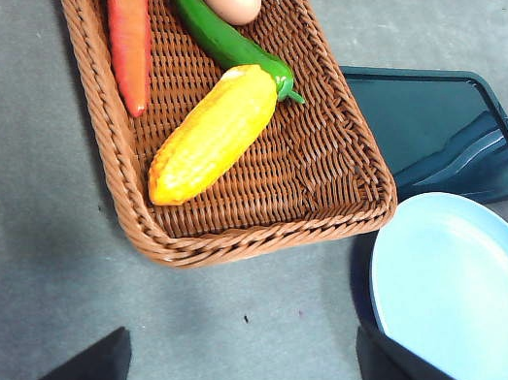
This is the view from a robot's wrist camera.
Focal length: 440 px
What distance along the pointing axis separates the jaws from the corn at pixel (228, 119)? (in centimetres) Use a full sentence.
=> The along-axis distance from the fingertips to the corn at pixel (228, 119) works out to 20.0 centimetres.
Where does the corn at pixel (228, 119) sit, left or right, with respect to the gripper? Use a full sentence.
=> Measured against the claw, the corn at pixel (228, 119) lies left.
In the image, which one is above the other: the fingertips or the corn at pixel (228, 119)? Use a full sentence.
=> The corn at pixel (228, 119) appears above the fingertips in the image.
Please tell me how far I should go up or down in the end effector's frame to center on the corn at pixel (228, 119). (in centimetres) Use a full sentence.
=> The up/down offset of the corn at pixel (228, 119) from the tool axis, in the end effector's frame, is 3.7 centimetres up.
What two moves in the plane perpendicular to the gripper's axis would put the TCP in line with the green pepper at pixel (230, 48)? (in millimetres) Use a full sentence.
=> The sideways and vertical offset from the gripper's axis to the green pepper at pixel (230, 48) is 13 millimetres left and 84 millimetres up.
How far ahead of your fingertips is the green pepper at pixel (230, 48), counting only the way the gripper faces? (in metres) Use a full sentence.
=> Along the tool axis, the green pepper at pixel (230, 48) sits beyond the tool tip by 0.280 metres.
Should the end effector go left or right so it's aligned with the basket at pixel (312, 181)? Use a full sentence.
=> To reach the basket at pixel (312, 181), the hand has to go right.
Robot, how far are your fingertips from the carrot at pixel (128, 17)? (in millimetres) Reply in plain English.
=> Straight-line range from the fingertips to the carrot at pixel (128, 17): 275 millimetres.
